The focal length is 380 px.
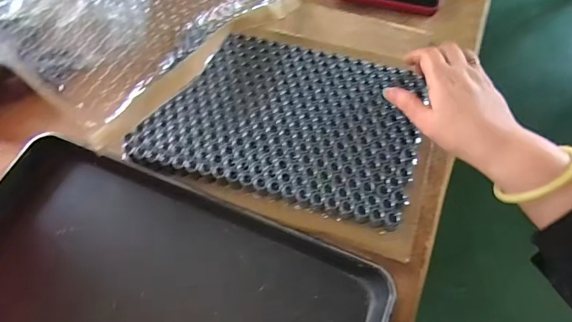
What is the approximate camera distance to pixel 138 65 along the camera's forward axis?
40.2 centimetres

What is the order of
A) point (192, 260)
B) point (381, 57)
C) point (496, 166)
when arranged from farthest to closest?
1. point (381, 57)
2. point (192, 260)
3. point (496, 166)

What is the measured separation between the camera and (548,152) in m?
0.306

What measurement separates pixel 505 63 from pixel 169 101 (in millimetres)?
1689

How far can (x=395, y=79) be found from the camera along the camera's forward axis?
0.418 m

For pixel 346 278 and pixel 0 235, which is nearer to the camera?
pixel 346 278

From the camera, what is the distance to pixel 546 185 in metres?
0.301

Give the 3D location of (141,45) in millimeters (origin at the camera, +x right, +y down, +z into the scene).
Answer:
(-152, -122, 404)

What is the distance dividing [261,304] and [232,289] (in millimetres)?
29

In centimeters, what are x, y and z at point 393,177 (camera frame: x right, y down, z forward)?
(10.4, 1.6, 36.6)

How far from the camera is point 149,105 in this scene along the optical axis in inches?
15.82

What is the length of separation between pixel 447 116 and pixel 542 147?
0.257 feet

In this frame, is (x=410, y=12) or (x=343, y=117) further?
(x=410, y=12)

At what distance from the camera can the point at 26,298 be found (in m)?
0.359

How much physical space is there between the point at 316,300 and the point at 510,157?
0.685 feet

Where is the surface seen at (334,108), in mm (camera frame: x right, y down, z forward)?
(52, -56, 405)

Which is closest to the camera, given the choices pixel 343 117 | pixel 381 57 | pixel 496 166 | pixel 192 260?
pixel 496 166

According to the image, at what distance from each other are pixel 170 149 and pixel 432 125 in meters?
0.259

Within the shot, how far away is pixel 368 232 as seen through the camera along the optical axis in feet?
1.188

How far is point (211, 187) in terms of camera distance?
1.252 feet

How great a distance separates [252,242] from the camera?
1.178 feet

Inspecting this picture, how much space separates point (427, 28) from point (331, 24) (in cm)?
12.6
